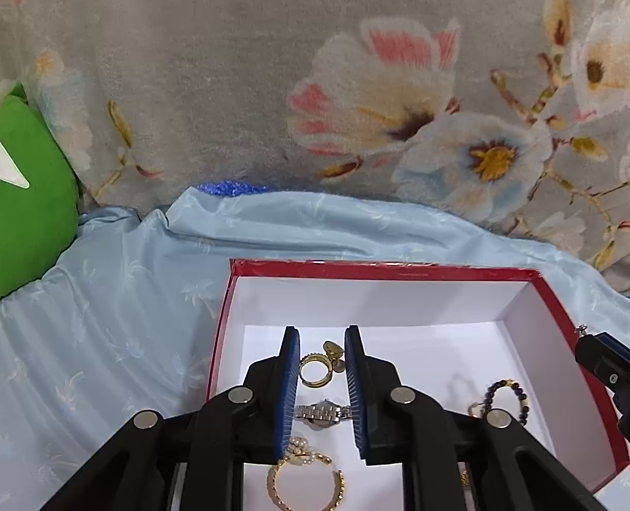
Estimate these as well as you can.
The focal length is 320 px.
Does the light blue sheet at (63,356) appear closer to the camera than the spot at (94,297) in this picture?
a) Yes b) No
a) Yes
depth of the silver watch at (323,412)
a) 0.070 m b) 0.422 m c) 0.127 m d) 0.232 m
d) 0.232 m
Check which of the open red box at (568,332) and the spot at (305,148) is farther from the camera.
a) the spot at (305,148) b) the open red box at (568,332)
a) the spot at (305,148)
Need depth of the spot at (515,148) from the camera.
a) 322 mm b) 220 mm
a) 322 mm
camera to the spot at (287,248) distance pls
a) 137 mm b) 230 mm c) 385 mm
c) 385 mm
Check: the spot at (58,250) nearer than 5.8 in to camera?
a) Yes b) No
b) No
